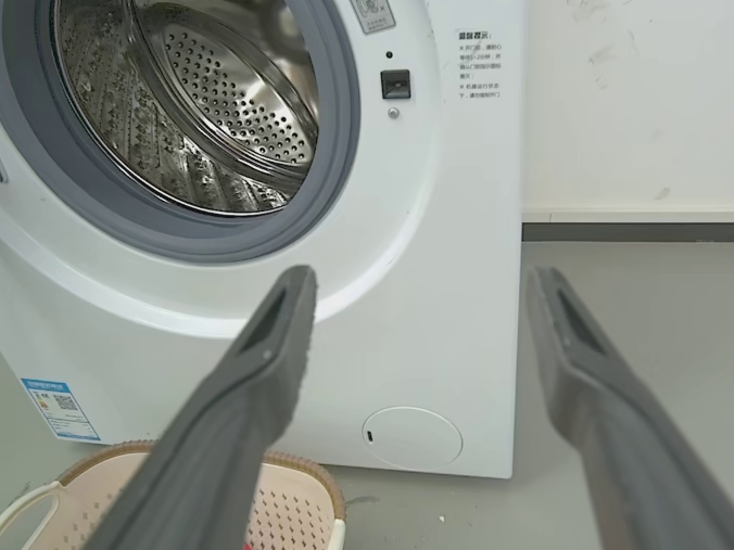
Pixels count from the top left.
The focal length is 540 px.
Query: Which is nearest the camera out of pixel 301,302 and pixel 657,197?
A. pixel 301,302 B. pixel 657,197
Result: A
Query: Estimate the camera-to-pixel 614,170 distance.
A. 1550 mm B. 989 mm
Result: B
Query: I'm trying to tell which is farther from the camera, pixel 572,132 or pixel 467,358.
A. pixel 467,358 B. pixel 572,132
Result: B
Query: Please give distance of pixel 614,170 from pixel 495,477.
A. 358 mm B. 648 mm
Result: B
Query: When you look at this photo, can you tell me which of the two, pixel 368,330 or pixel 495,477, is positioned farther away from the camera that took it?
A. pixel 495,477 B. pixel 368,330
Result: A
